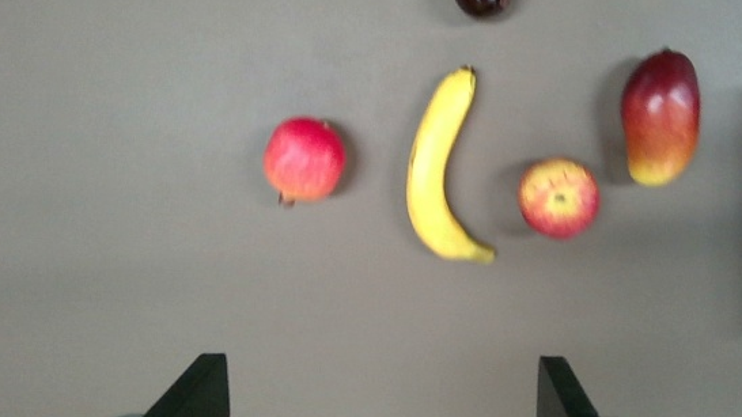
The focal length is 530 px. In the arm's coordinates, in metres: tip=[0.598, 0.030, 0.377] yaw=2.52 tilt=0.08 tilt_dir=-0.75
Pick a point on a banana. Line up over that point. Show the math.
Banana: at (440, 232)
Going straight down, the gripper lands at: (434, 221)
Gap right in the picture ≈ 0.006 m
Gap up in the picture ≈ -0.012 m
Picture right, in the arm's axes = (cos(yaw), sin(yaw)) = (cos(2.52), sin(2.52)) = (-0.813, 0.582)
Picture up, in the arm's axes = (-sin(yaw), cos(yaw)) = (-0.582, -0.813)
Move = gap right × picture right + gap up × picture up = 0.006 × (-0.813, 0.582) + (-0.012) × (-0.582, -0.813) = (0.002, 0.013) m
Target = tip + move = (0.598, 0.030) + (0.002, 0.013) = (0.600, 0.043) m
Length of the move = √(0.002² + 0.013²) = 0.013 m
Lined up before the move (within 0.02 m)? 0.013 < 0.02, so yes
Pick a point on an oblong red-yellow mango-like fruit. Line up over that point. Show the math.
Oblong red-yellow mango-like fruit: at (661, 103)
Going straight down, the gripper lands at: (434, 221)
Gap right in the picture ≈ 0.200 m
Gap up in the picture ≈ 0.105 m
Picture right, in the arm's axes = (cos(yaw), sin(yaw)) = (cos(2.52), sin(2.52)) = (-0.813, 0.582)
Picture up, in the arm's axes = (-sin(yaw), cos(yaw)) = (-0.582, -0.813)
Move = gap right × picture right + gap up × picture up = 0.200 × (-0.813, 0.582) + 0.105 × (-0.582, -0.813) = (-0.224, 0.031) m
Target = tip + move = (0.598, 0.030) + (-0.224, 0.031) = (0.374, 0.061) m
Length of the move = √((-0.224)² + 0.031²) = 0.226 m
Lined up before the move (within 0.02 m)? 0.226 ≥ 0.02, so no
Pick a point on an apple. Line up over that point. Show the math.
Apple: at (557, 189)
Going straight down, the gripper lands at: (434, 221)
Gap right in the picture ≈ 0.110 m
Gap up in the picture ≈ 0.032 m
Picture right, in the arm's axes = (cos(yaw), sin(yaw)) = (cos(2.52), sin(2.52)) = (-0.813, 0.582)
Picture up, in the arm's axes = (-sin(yaw), cos(yaw)) = (-0.582, -0.813)
Move = gap right × picture right + gap up × picture up = 0.110 × (-0.813, 0.582) + 0.032 × (-0.582, -0.813) = (-0.108, 0.038) m
Target = tip + move = (0.598, 0.030) + (-0.108, 0.038) = (0.490, 0.068) m
Length of the move = √((-0.108)² + 0.038²) = 0.114 m
Lined up before the move (within 0.02 m)? 0.114 ≥ 0.02, so no
